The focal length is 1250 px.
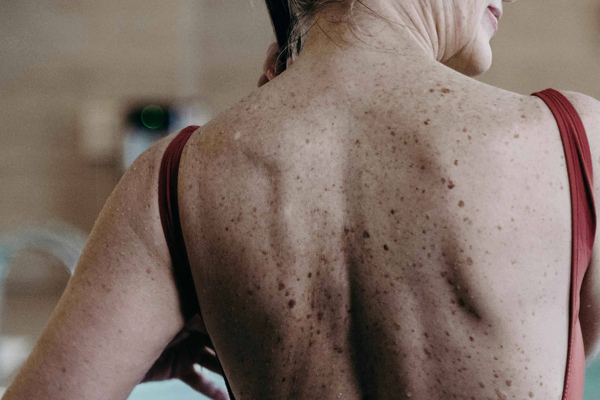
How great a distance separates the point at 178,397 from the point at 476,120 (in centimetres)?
472

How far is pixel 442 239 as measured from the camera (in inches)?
31.5

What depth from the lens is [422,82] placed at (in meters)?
0.83

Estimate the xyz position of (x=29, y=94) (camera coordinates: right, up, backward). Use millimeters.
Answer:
(-1725, 678, -8216)

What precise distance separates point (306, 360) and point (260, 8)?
11.7 inches

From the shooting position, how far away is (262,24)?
7923 millimetres

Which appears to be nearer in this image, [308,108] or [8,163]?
[308,108]

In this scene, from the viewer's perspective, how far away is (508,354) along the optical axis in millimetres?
819

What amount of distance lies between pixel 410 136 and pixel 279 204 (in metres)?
0.10

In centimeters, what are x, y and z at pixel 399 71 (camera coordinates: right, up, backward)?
(7, 9, -84)

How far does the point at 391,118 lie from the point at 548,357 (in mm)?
192

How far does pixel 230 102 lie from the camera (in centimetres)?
873

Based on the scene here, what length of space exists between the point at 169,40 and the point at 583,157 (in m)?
7.49

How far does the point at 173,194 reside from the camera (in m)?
0.82

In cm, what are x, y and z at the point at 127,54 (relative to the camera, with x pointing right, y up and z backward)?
(-110, 94, -817)

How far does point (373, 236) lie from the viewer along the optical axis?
0.81 metres

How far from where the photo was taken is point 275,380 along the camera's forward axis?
2.82 ft

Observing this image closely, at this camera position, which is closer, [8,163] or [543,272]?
[543,272]

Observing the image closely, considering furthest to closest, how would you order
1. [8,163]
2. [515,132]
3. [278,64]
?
1. [8,163]
2. [278,64]
3. [515,132]

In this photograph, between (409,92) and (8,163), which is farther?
(8,163)

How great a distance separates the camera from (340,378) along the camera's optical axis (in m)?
0.85

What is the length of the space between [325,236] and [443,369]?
118 millimetres

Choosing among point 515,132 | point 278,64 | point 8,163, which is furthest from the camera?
point 8,163
